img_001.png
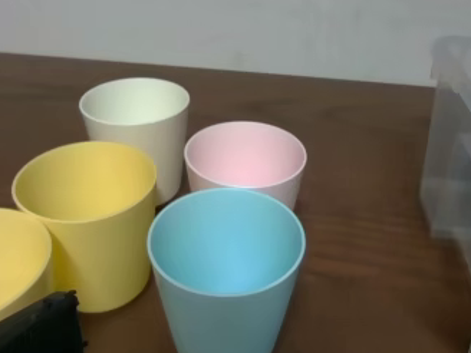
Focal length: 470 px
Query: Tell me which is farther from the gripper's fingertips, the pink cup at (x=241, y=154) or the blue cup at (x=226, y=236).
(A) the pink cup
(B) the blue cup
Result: A
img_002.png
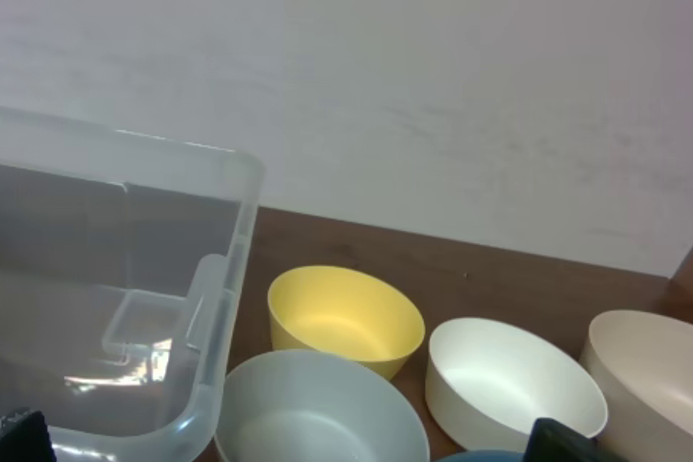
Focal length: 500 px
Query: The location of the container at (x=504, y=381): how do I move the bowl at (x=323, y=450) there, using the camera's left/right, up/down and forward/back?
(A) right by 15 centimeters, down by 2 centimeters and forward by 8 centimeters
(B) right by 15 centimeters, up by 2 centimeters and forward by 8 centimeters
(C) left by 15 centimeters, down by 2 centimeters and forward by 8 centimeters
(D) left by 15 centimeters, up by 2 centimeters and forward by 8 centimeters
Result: B
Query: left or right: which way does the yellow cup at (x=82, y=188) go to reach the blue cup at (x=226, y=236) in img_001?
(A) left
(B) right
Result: B
